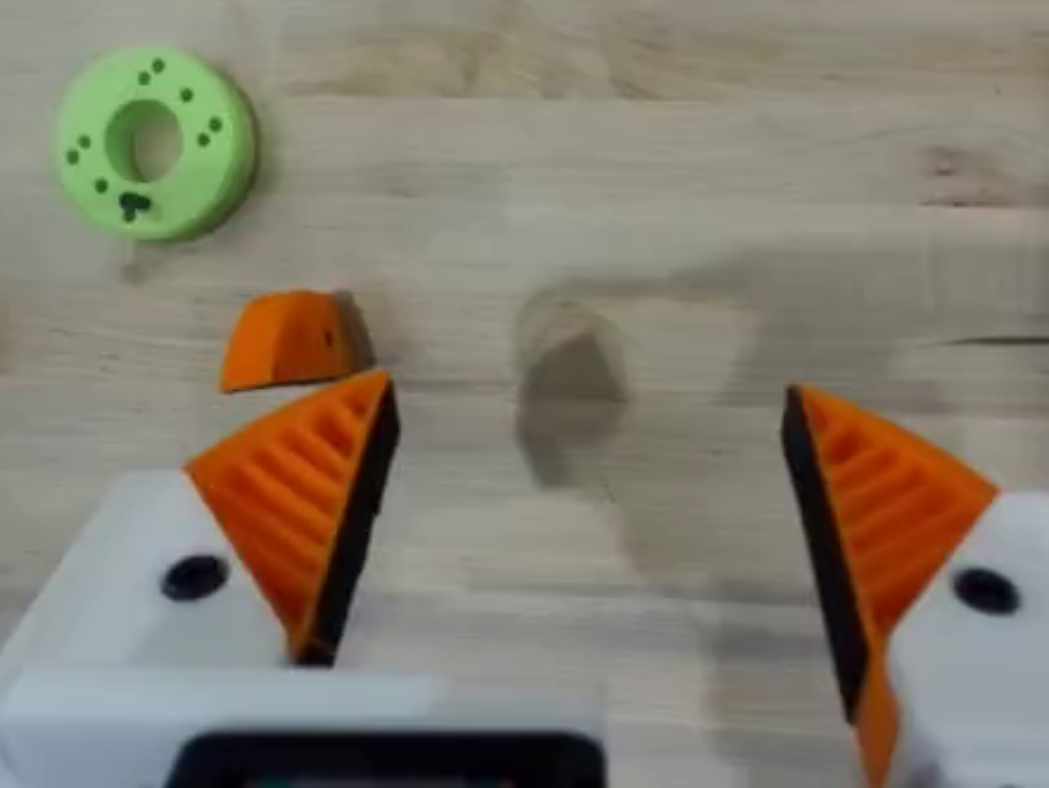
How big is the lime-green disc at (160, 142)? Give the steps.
True size ≈ 9.2 cm
Edges: (55, 142), (255, 142)
Size in the image = 255 − 55 = 200 px
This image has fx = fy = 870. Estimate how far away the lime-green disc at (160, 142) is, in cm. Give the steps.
Distance = focal length × true size / size in the image = 870 × 9.2 / 200 = 40.0 cm
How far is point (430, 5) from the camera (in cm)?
40.0
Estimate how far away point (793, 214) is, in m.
0.387
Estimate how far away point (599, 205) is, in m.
0.395
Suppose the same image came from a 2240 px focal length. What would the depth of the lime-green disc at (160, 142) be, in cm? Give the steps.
Distance = focal length × true size / size in the image = 2240 × 9.2 / 200 = 103.0 cm
